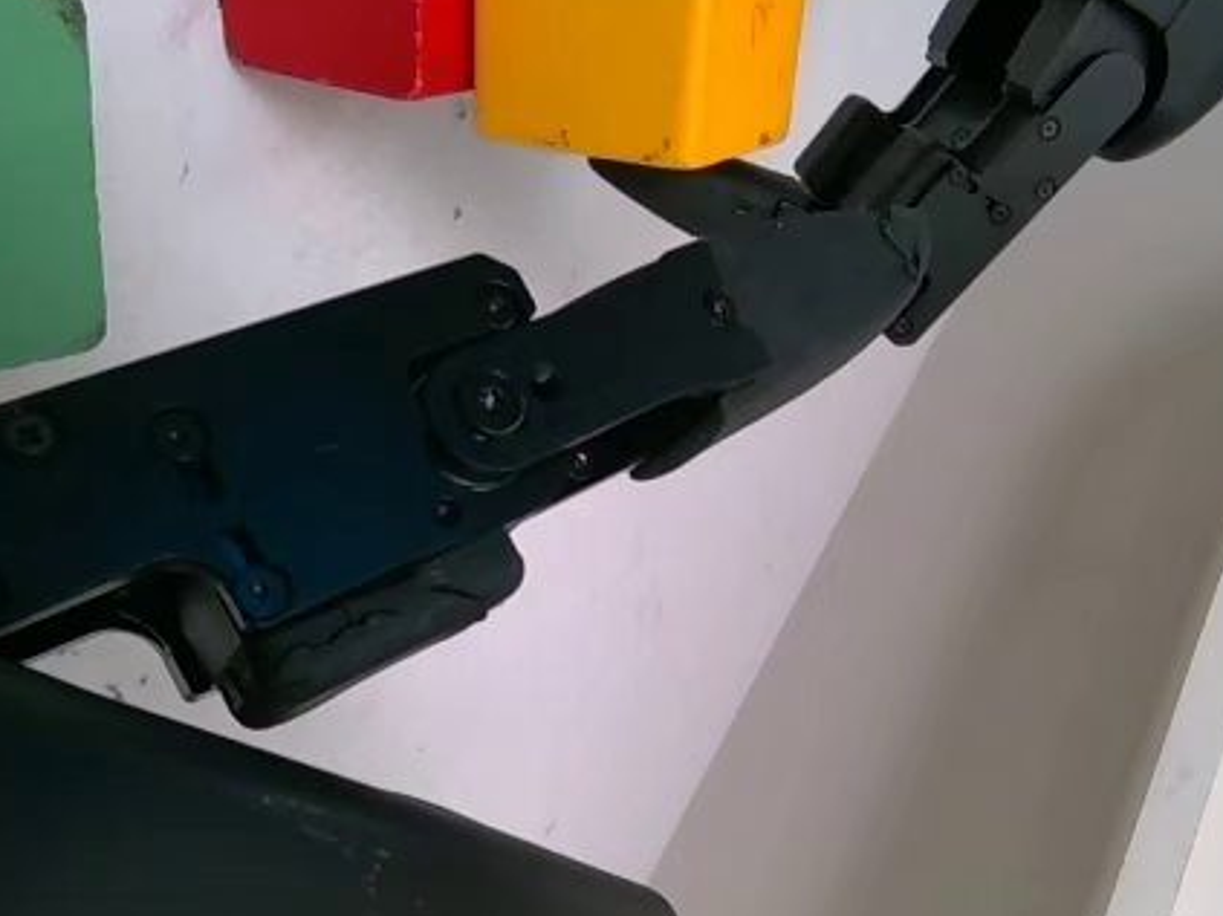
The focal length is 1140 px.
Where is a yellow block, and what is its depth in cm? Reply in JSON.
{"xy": [637, 33], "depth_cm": 18.7}
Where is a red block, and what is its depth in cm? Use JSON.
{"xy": [333, 1], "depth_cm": 20.0}
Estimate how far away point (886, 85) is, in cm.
60.1
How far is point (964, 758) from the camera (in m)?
0.94
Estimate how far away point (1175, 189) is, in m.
1.09
